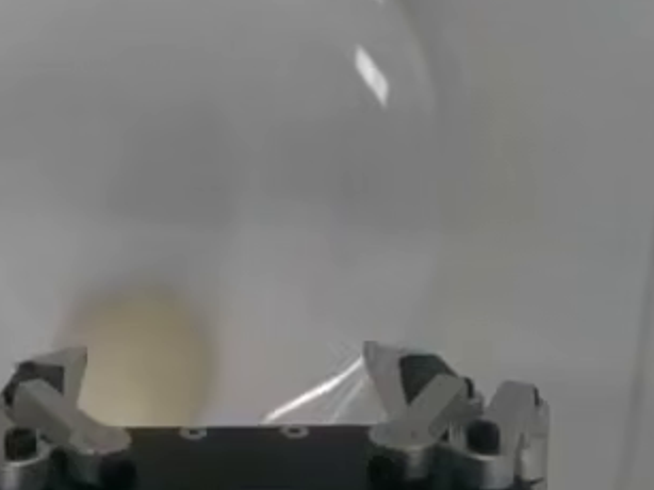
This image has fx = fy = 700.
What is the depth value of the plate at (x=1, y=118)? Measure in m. Roughly 0.307m.
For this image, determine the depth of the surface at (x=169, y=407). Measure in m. About 0.357m.
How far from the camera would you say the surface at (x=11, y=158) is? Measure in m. Somewhere near 0.312m.
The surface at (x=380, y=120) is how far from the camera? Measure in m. That's 0.392m.
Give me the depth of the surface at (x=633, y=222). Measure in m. I'd estimate 0.494m.
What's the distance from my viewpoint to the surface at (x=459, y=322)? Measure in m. That's 0.444m.
